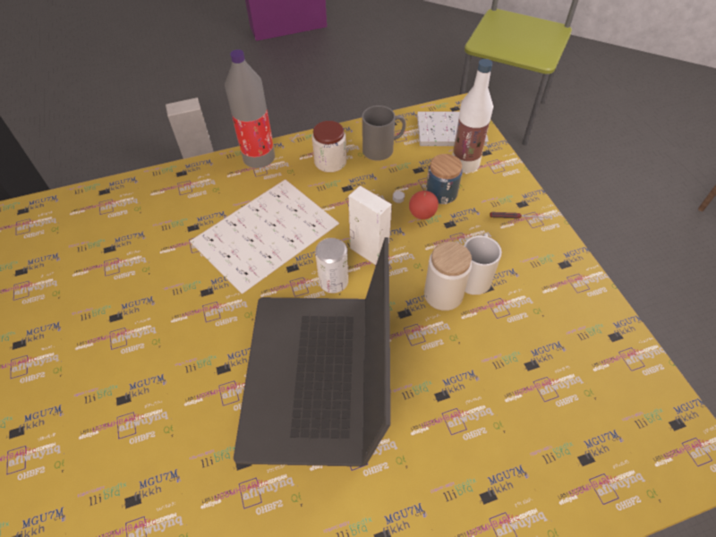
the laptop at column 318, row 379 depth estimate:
3.5ft
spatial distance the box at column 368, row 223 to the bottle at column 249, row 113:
1.4ft
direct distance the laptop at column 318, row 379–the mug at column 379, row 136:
2.2ft
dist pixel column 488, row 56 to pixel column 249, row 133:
5.4ft
